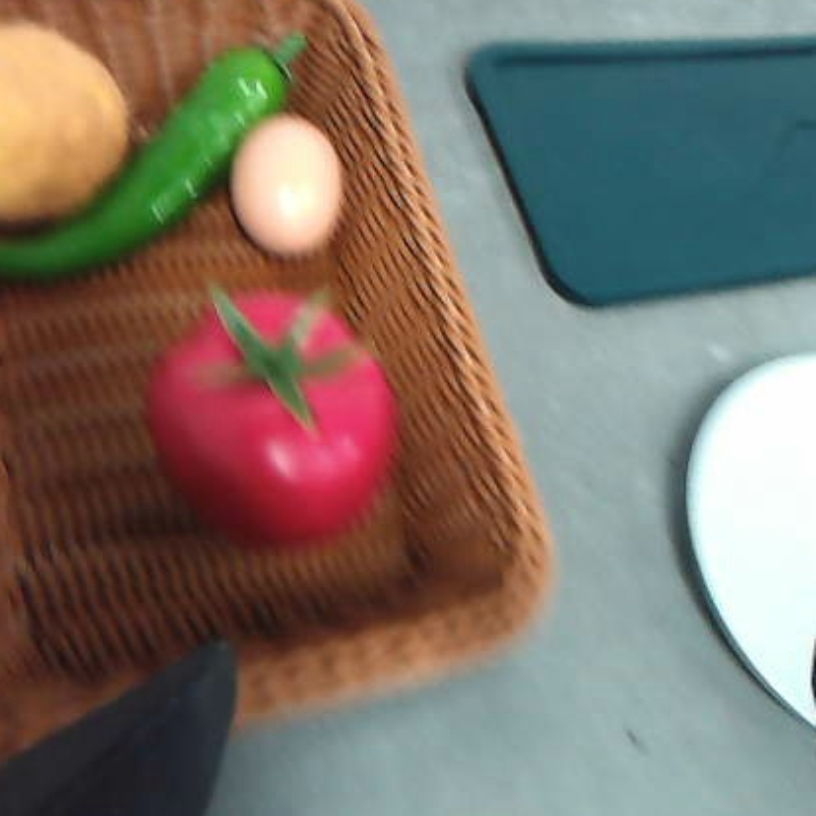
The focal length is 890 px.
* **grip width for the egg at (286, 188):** 45 mm
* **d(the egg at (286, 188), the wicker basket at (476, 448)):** 134 mm
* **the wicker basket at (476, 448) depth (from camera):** 316 mm
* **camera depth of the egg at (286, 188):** 354 mm
